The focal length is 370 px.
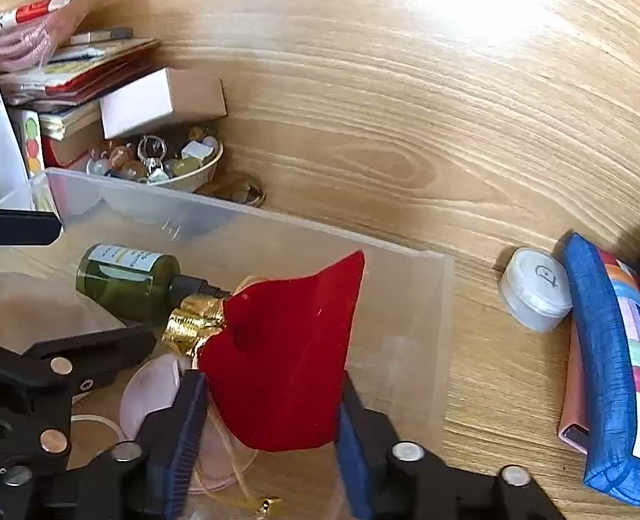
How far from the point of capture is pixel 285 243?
7.11 inches

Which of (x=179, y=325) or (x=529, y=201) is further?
(x=529, y=201)

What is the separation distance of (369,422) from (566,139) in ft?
0.828

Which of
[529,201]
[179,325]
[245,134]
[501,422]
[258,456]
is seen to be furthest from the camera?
[245,134]

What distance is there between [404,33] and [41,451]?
0.286 metres

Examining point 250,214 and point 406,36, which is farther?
point 406,36

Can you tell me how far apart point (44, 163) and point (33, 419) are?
241mm

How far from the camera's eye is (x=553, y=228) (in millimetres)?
261

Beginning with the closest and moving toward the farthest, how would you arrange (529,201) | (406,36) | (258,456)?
1. (258,456)
2. (406,36)
3. (529,201)

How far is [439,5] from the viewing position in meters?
0.199

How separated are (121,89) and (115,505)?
265mm

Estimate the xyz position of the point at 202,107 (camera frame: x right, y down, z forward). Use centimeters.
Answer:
(-8.4, -11.6, 25.2)

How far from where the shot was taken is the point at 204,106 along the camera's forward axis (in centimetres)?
25.4

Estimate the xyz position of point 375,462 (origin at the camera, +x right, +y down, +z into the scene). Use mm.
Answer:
(14, 45, 74)

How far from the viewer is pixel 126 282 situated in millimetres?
177

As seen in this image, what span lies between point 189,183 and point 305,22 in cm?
14.7

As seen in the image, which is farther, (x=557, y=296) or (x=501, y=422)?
(x=557, y=296)

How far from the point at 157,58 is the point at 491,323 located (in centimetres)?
34.6

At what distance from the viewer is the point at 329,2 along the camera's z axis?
0.714 feet

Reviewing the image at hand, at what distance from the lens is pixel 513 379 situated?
0.697ft

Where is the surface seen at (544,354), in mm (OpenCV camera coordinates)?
(169, 64, 232)

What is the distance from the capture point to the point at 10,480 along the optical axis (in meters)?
0.047

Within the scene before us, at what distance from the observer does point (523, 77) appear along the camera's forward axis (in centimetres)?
20.9
